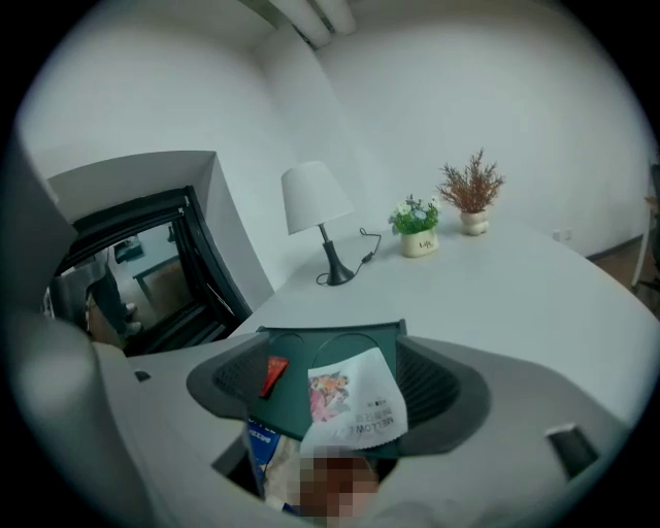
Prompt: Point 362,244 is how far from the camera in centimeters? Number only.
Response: 78.1

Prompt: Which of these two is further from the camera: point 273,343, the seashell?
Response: Not in frame.

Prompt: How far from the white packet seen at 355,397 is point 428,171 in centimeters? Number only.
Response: 118.7

